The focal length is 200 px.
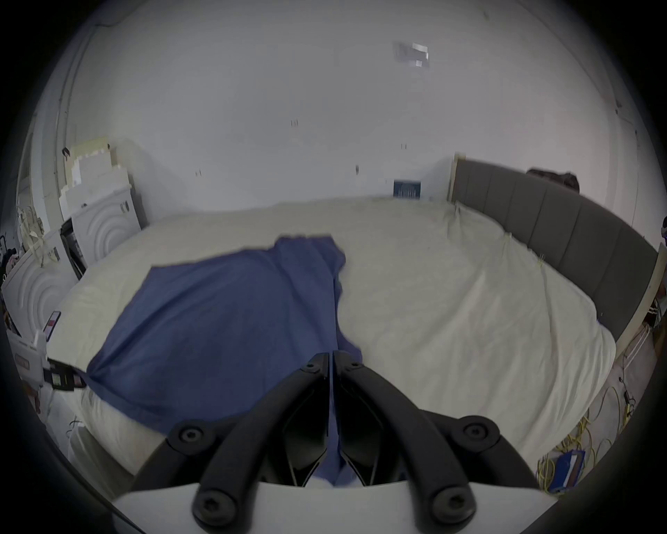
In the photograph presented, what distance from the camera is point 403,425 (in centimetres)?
4.6

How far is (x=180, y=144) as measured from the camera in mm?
837

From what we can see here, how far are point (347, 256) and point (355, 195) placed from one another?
71.1 cm

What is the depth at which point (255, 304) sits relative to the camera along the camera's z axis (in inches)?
14.46

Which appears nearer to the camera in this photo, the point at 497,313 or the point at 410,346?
the point at 410,346

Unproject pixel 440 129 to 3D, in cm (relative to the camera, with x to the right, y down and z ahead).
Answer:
(63.3, -82.0, 87.2)

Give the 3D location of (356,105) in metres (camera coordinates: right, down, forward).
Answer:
(0.120, -0.866, 0.825)

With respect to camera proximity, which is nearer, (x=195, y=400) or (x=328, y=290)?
(x=195, y=400)

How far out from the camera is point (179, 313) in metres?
0.331

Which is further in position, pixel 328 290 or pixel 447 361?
pixel 328 290

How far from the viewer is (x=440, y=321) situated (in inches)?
12.74

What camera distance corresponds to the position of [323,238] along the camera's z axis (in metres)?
0.536

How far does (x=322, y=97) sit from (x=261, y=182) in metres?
0.591

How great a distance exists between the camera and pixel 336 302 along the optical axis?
372mm

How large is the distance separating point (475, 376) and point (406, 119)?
1199 millimetres

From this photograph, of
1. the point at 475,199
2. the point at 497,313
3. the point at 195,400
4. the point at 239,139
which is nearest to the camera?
the point at 195,400

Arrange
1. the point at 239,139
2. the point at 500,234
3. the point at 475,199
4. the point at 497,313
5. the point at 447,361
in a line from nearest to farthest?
the point at 447,361 < the point at 497,313 < the point at 500,234 < the point at 475,199 < the point at 239,139

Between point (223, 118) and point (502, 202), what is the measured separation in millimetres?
1468

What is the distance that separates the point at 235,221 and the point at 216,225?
9.5 centimetres

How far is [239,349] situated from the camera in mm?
280

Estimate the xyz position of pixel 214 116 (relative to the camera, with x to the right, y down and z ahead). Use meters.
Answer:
(-0.696, -0.875, 0.787)

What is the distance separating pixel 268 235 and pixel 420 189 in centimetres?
94.4

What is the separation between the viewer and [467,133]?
34.07 inches
